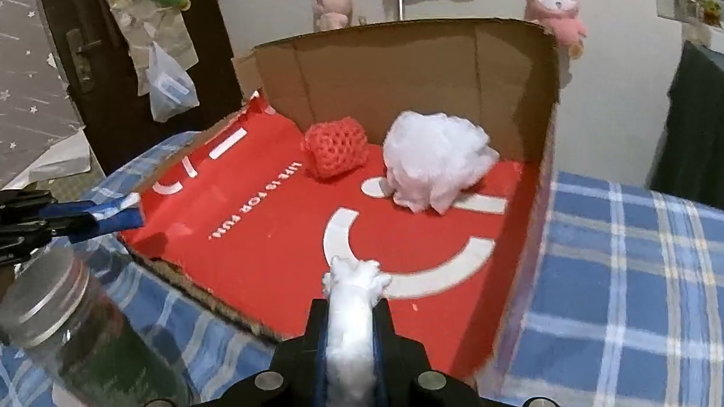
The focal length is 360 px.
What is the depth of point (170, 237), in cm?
34.2
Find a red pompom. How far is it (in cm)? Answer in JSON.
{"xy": [335, 147], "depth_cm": 33.9}
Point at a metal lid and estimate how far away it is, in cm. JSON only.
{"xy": [49, 289], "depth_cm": 11.2}
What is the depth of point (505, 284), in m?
0.210
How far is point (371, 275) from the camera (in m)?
0.123
